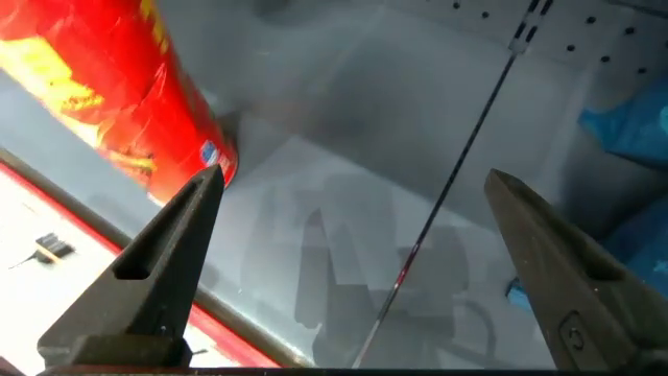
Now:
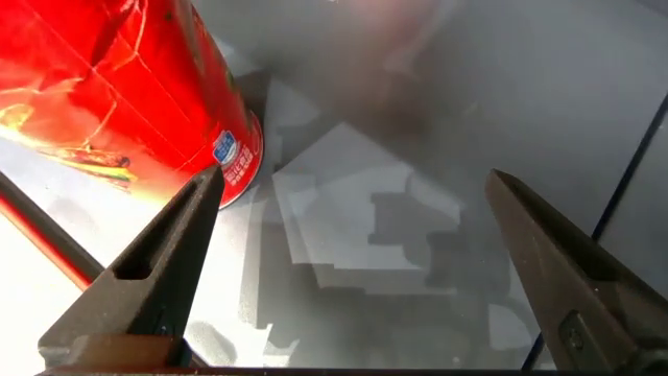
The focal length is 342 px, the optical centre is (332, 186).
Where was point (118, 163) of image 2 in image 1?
[148, 155]
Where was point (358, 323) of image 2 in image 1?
[310, 263]
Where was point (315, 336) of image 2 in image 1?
[281, 274]
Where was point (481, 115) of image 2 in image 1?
[389, 121]
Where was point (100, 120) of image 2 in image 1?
[141, 129]
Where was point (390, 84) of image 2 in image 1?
[325, 108]
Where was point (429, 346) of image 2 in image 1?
[359, 272]
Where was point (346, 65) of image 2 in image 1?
[293, 99]
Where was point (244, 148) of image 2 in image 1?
[223, 155]
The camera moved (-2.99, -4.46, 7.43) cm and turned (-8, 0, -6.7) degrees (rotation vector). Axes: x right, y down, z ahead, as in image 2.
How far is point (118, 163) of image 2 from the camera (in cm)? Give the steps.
Match in image 1: (148, 155)
Lens distortion: small
With the camera's turn undone = (148, 155) rotated by (8, 0, 6.7) degrees = (151, 84)
Shift in y = 84 - 163 = -79 px
Pixels from centre = 84 - 186 = -102 px
Depth = (focal length * move down - pixels from centre * move ahead) / shift = (342 * (-4.46) - (-102) * 7.43) / (-79) = (-1525.32 - (-757.86)) / (-79) = -767.46 / (-79) = 9.7 cm
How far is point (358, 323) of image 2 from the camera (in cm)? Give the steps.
Match in image 1: (310, 263)
Lens distortion: small
With the camera's turn undone = (310, 263) rotated by (8, 0, 6.7) degrees = (305, 211)
Shift in y = 211 - 323 = -112 px
Pixels from centre = 211 - 186 = 25 px
Depth = (focal length * move down - pixels from centre * move ahead) / shift = (342 * (-4.46) - 25 * 7.43) / (-112) = (-1525.32 - 185.75) / (-112) = -1711.07 / (-112) = 15.3 cm
